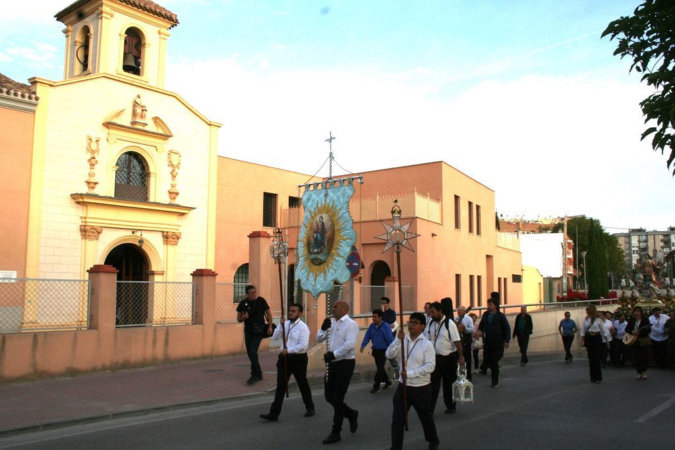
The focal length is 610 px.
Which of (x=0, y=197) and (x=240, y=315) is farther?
(x=0, y=197)

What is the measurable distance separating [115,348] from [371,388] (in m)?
5.80

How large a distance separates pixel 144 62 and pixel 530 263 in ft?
181

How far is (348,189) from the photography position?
1439 centimetres

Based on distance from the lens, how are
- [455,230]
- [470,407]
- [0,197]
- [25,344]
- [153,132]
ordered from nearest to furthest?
[470,407]
[25,344]
[0,197]
[153,132]
[455,230]

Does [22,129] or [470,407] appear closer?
[470,407]

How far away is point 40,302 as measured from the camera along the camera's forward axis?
1334 cm

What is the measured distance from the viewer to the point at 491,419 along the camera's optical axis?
9.25 m

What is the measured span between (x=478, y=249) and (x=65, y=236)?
69.2 ft

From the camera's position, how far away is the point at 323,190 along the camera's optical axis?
1490cm

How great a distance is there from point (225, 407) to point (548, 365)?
36.7 ft

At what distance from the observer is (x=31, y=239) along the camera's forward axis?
19.2 metres

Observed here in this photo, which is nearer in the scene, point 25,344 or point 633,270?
point 25,344

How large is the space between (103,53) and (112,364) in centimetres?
1278

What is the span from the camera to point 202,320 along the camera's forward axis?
15969 millimetres

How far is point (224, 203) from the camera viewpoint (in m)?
26.7

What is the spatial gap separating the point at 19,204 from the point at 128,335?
305 inches

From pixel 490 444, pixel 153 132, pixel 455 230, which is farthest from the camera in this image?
pixel 455 230

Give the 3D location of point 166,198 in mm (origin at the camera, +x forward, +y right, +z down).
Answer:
(23094, -6428, -991)

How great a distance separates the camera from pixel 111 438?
318 inches

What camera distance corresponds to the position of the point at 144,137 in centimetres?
2245

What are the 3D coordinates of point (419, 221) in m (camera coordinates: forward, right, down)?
(25.75, 3.44, -0.14)

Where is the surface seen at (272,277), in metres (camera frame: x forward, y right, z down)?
(26.86, -2.84, 2.30)
